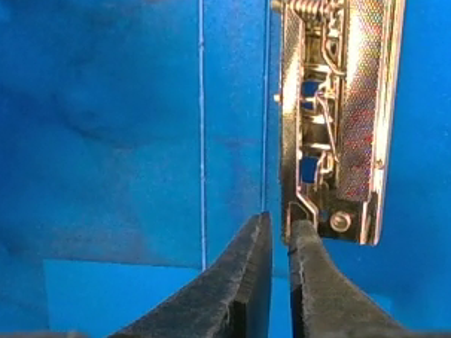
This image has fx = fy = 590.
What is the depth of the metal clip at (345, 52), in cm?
15.9
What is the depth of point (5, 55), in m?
0.166
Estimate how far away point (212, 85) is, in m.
0.166
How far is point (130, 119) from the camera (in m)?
0.171
